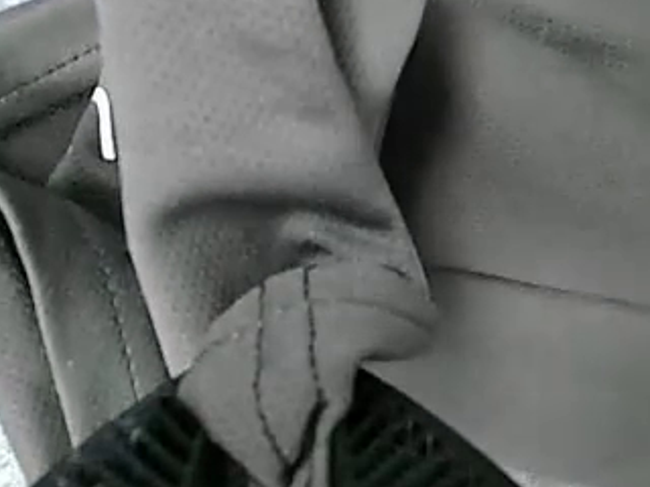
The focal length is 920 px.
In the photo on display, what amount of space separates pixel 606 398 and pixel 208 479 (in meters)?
0.09

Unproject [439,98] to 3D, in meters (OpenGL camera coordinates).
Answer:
(0.019, 0.025, -0.155)

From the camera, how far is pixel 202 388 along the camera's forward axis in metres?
0.11

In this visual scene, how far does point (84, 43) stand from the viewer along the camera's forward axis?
15.2 centimetres

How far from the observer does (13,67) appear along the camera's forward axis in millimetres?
152

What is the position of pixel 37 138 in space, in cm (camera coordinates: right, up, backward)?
(-4.9, 1.8, -15.8)

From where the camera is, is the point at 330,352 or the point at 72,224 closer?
the point at 330,352

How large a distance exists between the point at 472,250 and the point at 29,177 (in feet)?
0.26

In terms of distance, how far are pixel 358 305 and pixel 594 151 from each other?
0.06 metres

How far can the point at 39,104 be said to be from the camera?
15.5 centimetres

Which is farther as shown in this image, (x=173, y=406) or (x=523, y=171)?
(x=523, y=171)

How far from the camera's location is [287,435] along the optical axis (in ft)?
0.37

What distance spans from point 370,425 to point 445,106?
0.213ft

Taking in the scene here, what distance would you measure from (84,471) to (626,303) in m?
0.10

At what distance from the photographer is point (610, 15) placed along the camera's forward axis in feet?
0.50

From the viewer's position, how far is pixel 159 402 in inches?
4.50

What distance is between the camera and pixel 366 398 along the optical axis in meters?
0.12

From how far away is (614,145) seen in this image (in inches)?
6.23

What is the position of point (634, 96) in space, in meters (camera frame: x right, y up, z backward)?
(0.052, 0.025, -0.156)
